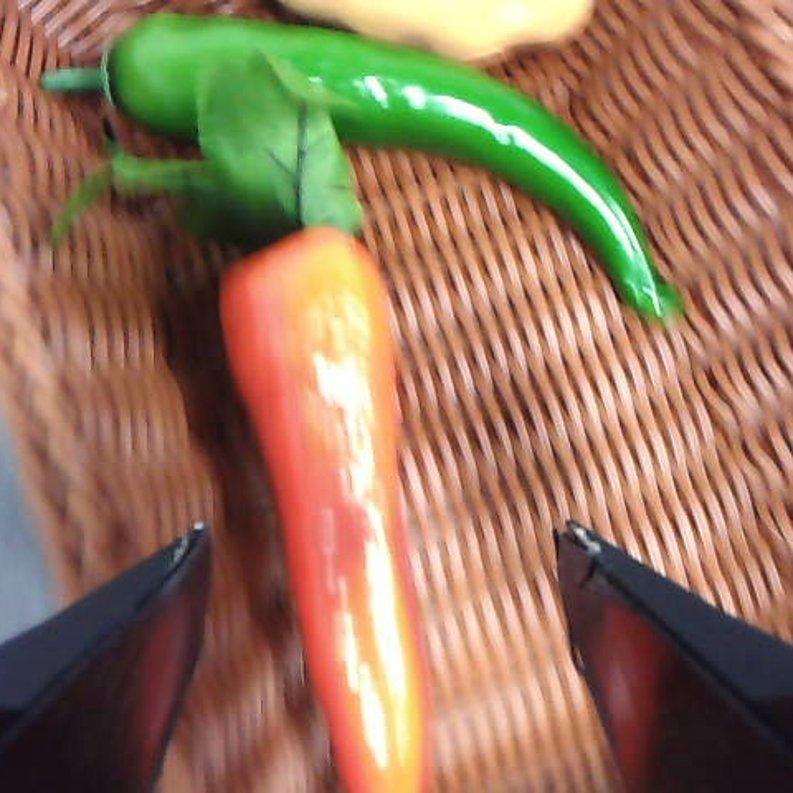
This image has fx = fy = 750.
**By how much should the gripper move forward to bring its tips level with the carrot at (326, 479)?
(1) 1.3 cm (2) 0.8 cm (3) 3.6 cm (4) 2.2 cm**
3

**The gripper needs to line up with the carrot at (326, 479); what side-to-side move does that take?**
1.4 cm to the left

